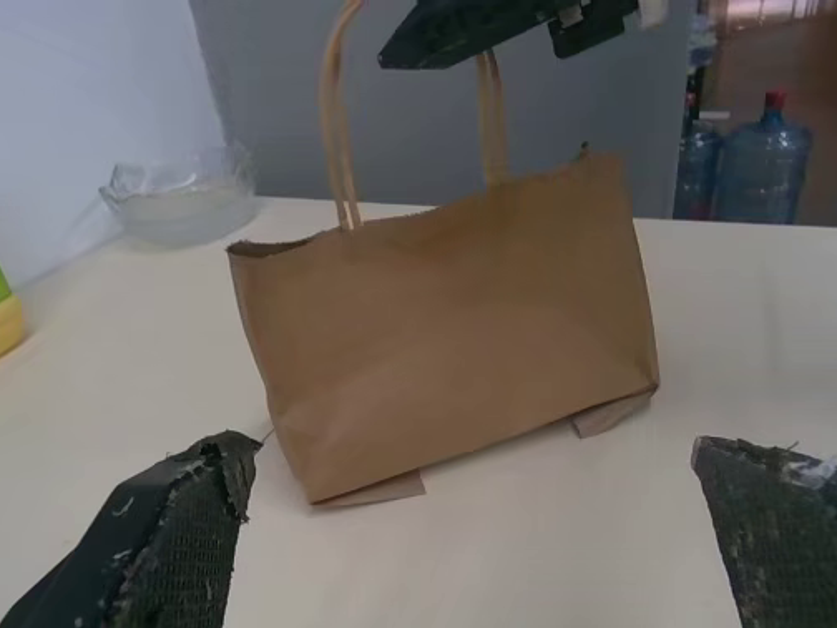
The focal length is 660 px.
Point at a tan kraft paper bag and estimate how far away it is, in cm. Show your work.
Location: (422, 339)
Edges: (237, 290), (622, 176)
Apparent size = sqrt((622 - 237)**2 + (290 - 176)**2) = 402 px
Physical size ~ 19.2 cm
Distance from the camera = focal length * physical size / apparent size = 660 * 19.2 / 402 = 31.5 cm
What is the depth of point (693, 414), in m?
0.352
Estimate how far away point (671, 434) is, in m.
0.343
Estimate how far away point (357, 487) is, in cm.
33.0
